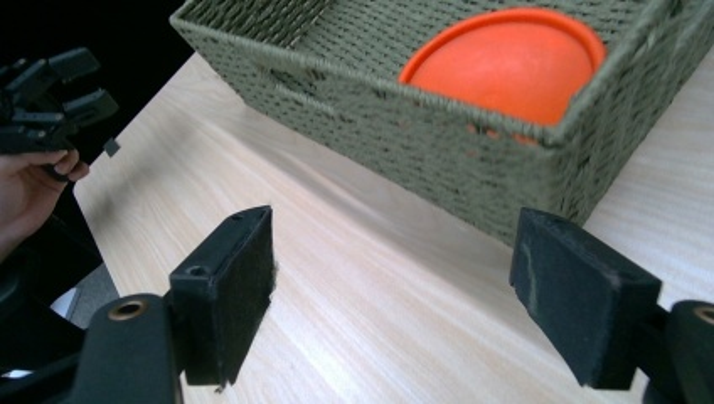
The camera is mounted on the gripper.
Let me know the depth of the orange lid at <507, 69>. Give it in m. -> 0.271 m.
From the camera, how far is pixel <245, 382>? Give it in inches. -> 10.6 in.
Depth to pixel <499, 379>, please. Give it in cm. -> 20.0 cm.
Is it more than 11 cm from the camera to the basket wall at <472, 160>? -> Yes.
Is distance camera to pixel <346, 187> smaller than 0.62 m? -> Yes.
